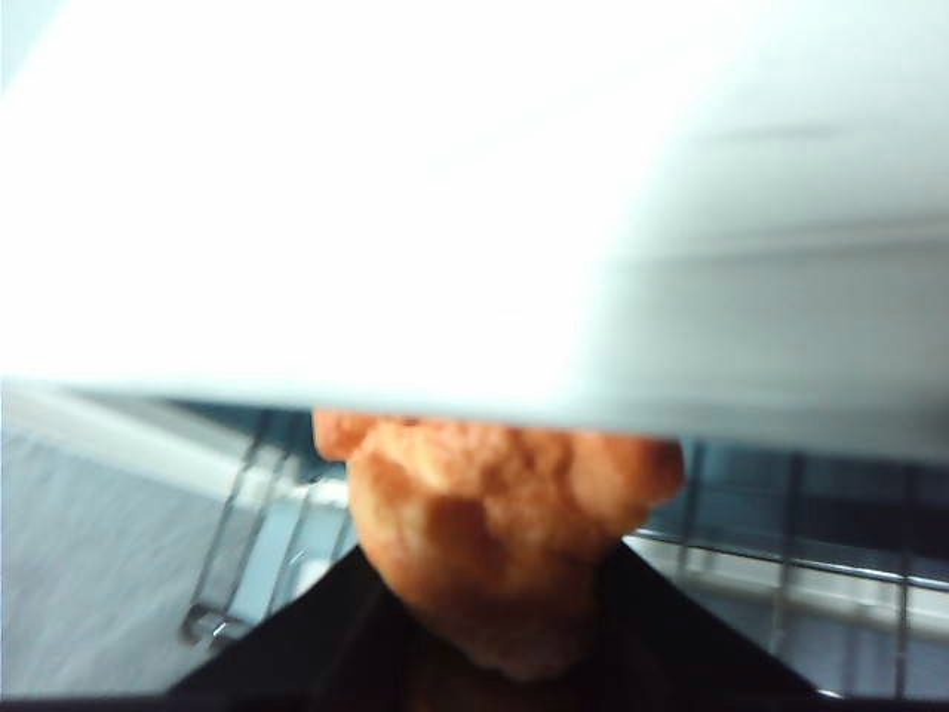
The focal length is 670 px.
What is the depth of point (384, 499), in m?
0.079
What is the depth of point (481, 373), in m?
0.077
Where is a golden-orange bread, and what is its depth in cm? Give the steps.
Location: (490, 522)
Edges: (480, 664), (500, 426)
Apparent size = √((500 - 480)² + (664 - 426)²) = 239 px
True size ≈ 2.9 cm
Distance = focal length · true size / apparent size = 670 · 2.9 / 239 = 8.1 cm
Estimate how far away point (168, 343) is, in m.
0.078
